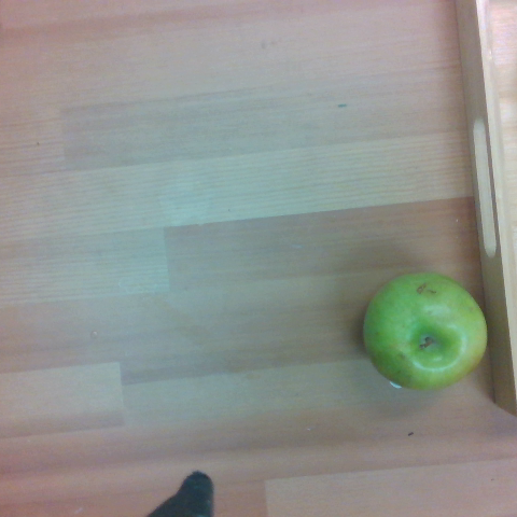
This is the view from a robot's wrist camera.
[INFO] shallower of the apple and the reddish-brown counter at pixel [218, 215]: the apple
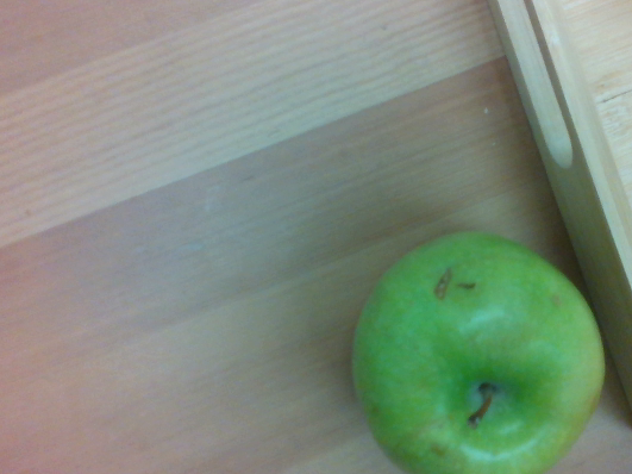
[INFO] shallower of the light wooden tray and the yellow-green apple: the yellow-green apple
